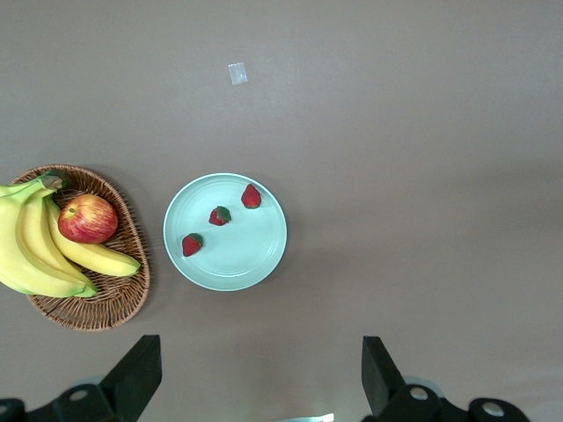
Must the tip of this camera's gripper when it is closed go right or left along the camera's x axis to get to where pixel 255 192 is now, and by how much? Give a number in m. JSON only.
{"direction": "left", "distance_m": 0.035}

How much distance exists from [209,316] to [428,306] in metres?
0.40

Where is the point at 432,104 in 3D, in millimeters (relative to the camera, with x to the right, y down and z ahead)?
(239, -179, 547)

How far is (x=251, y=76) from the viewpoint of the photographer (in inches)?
20.66

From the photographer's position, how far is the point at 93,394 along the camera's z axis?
10.4cm

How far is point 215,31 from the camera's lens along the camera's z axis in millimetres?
509

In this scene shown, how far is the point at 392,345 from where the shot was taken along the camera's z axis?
0.64 meters

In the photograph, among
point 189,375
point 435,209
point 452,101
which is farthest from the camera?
point 189,375

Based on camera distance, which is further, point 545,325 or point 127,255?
point 545,325

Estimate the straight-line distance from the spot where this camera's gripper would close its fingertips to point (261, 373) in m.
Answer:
0.53

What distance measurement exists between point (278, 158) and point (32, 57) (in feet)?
1.30

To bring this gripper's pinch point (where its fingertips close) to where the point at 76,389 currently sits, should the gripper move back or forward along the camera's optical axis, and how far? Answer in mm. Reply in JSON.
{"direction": "back", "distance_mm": 60}

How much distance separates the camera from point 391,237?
591 millimetres

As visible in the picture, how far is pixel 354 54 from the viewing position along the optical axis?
0.53 metres

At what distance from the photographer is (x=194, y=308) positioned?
601 millimetres

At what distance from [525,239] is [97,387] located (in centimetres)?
69.8

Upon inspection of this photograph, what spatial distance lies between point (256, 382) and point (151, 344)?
1.851 ft

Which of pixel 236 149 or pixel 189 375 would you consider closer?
pixel 236 149

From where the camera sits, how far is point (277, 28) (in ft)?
1.68

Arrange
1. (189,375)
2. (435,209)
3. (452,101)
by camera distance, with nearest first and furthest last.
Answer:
(452,101) → (435,209) → (189,375)

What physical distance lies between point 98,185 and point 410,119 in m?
0.51

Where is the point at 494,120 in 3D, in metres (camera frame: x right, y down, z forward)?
(0.347, -0.155, 0.557)

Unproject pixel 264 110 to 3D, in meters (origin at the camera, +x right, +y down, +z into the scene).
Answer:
(-0.031, -0.165, 0.536)

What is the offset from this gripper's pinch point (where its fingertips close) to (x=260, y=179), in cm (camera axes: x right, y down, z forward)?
(-2.8, -12.0, 39.5)

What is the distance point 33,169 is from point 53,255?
0.13m

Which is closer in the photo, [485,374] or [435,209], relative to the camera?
[435,209]

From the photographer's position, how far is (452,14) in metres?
0.52
